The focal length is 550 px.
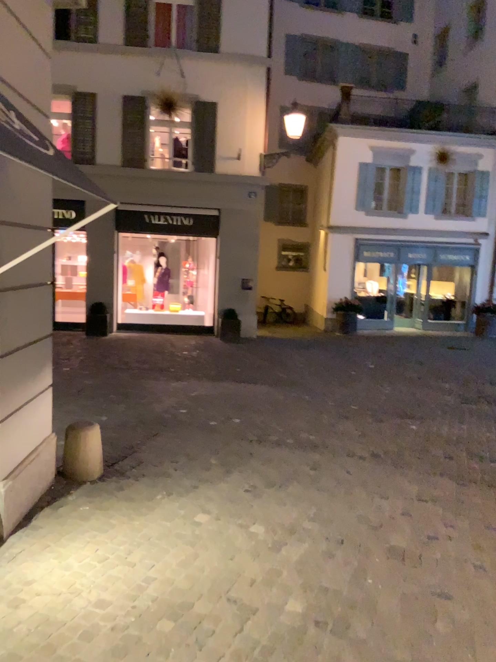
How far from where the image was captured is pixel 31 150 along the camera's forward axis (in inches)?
83.7

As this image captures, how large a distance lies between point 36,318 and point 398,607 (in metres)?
2.93

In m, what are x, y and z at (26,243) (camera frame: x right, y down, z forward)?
(-1.50, -0.55, 3.72)

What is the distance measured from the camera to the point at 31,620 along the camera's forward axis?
2.61m

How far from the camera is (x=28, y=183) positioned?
3.69m

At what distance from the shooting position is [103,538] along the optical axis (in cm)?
345

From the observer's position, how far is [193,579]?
3049 millimetres

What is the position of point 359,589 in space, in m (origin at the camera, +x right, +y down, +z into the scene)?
(0.62, 1.47, 3.05)

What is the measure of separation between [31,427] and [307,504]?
6.86 feet

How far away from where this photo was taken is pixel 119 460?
481cm

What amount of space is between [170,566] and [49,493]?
53.4 inches

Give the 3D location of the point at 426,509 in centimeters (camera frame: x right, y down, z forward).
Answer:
(137, 142, 420)

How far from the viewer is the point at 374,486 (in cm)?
457

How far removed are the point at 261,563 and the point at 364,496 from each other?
139 cm

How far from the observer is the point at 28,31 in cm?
354

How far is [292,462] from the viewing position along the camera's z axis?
4.97 metres

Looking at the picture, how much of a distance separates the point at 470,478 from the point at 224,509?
2.29 m
